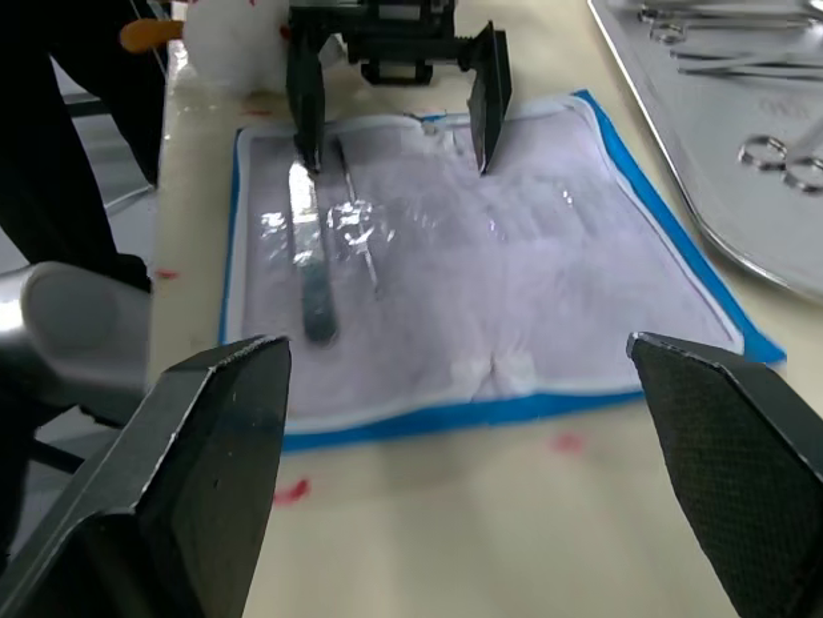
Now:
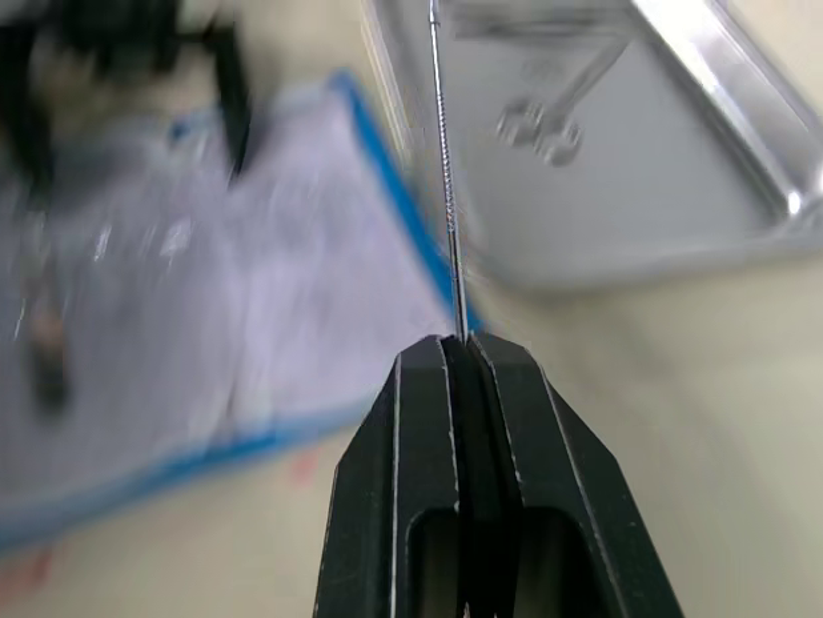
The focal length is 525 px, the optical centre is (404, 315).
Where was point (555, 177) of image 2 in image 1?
[807, 205]
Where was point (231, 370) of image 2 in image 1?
[491, 335]
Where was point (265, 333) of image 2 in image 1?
[525, 306]
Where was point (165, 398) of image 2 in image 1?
[426, 352]
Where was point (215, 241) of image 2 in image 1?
[470, 219]
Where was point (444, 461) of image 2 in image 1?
on the gripper
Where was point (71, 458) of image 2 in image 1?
[335, 393]
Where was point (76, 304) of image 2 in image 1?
[341, 257]
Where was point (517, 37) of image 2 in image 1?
[750, 78]
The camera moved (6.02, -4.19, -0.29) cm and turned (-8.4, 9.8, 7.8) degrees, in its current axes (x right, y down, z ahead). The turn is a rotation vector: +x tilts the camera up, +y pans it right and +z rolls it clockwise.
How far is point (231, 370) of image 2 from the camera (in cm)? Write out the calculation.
In image 1: (491, 335)
Lens distortion: small
Corrected for the turn = (491, 335) rotated by (8.4, -9.8, -7.8) degrees = (397, 252)
Parallax in x = 397 − 231 = 166 px
Pixels from centre = 397 − 404 = -7 px
Depth = (focal length × move right − pixels from centre × move ahead) ÷ parallax = (525 × 6.02 − (-7) × (-0.29)) ÷ 166 = (3160.5 − 2.03) ÷ 166 = 3158.47 ÷ 166 = 19.0 cm
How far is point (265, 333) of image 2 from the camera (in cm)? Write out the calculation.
In image 1: (525, 306)
Lens distortion: small
Corrected for the turn = (525, 306) rotated by (8.4, -9.8, -7.8) degrees = (427, 219)
Parallax in x = 427 − 265 = 162 px
Pixels from centre = 427 − 404 = 23 px
Depth = (focal length × move right − pixels from centre × move ahead) ÷ parallax = (525 × 6.02 − 23 × (-0.29)) ÷ 162 = (3160.5 − (-6.67)) ÷ 162 = 3167.17 ÷ 162 = 19.6 cm
